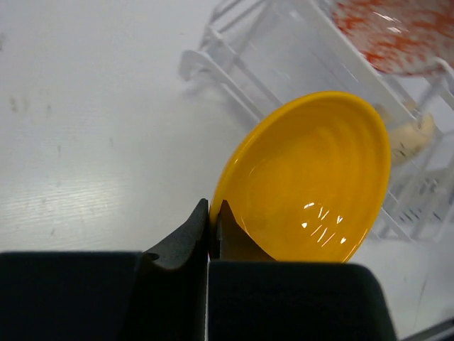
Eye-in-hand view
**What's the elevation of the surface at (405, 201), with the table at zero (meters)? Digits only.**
0.04

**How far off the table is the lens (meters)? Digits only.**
0.39

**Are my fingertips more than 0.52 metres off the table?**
no

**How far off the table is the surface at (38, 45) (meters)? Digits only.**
0.00

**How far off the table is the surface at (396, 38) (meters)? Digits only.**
0.25

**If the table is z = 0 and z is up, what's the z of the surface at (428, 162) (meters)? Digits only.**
0.02

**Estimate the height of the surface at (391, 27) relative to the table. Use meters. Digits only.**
0.25

